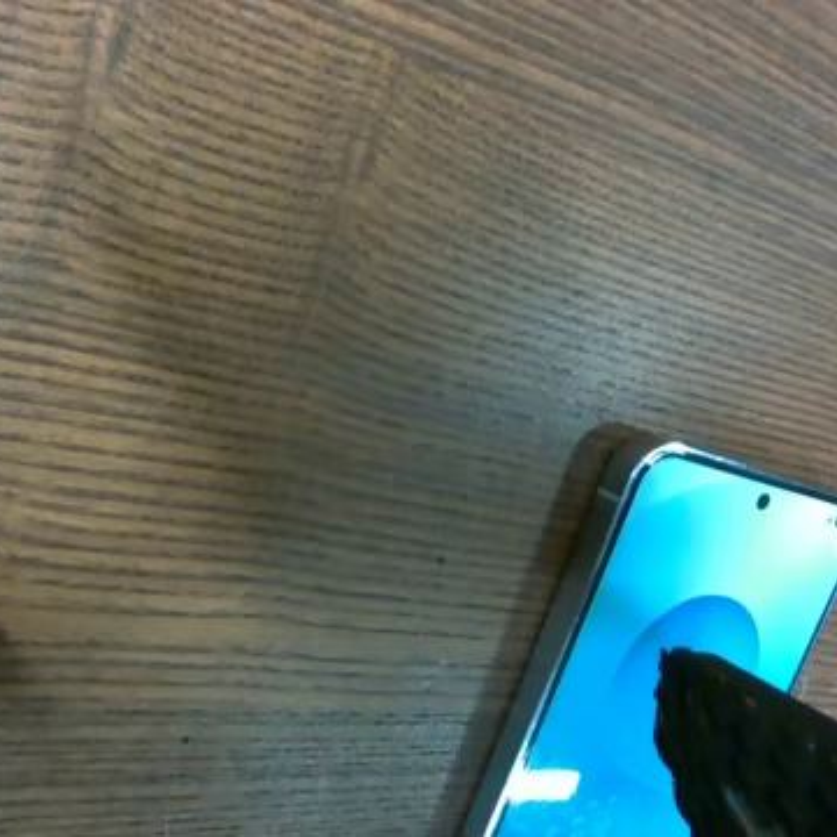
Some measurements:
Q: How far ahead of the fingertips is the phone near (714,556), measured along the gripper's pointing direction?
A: The axial distance from the jaws to the phone near (714,556) is 48 mm.
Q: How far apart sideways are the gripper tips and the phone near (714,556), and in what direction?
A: The horizontal offset in the image from the tool tip to the phone near (714,556) is 77 mm right.
